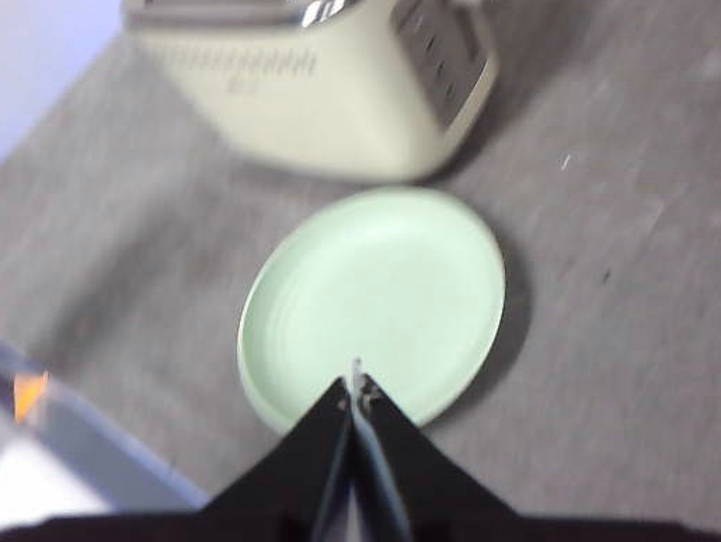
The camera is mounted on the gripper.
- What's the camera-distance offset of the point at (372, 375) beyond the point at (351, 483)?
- My estimate is 316 millimeters.
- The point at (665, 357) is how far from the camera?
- About 363 millimeters from the camera.
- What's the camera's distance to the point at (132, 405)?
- About 512 millimeters.
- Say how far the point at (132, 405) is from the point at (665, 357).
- Close to 392 millimeters.
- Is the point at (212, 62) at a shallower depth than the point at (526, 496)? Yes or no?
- no
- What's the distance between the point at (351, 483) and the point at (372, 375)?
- Estimated: 318 millimeters.
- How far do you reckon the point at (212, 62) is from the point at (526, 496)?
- Estimated: 369 millimeters.
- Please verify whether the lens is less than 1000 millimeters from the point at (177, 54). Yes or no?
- yes
